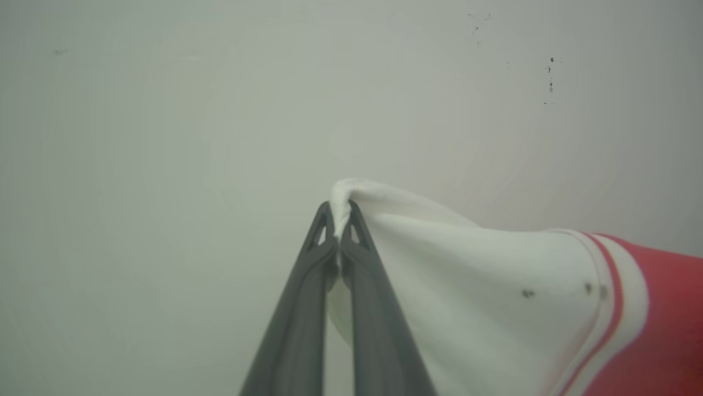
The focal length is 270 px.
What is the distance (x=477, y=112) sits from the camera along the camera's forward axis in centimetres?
41.6

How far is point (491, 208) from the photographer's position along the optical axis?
0.420 metres

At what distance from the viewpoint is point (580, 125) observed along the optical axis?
41.3 centimetres

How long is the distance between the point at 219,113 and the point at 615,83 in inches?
24.12

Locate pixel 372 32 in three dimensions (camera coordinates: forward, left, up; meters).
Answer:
(0.395, -0.032, 0.232)

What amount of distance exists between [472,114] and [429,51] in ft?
0.378

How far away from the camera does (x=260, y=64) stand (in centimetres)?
38.9

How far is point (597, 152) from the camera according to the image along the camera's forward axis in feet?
1.377

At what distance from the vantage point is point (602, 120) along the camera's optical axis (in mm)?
411

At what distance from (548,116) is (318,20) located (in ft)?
1.247

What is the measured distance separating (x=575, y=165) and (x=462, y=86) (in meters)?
0.227

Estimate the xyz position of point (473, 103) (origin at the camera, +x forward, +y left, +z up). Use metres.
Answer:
(0.413, -0.189, 0.134)

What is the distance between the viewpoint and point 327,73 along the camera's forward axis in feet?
1.336

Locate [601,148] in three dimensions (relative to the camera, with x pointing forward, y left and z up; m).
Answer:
(0.420, -0.404, 0.067)

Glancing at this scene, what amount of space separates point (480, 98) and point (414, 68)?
11.2cm

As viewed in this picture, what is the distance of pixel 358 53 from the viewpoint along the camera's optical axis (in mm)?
405

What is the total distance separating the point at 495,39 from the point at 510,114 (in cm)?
11.4

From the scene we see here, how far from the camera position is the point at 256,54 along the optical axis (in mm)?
386
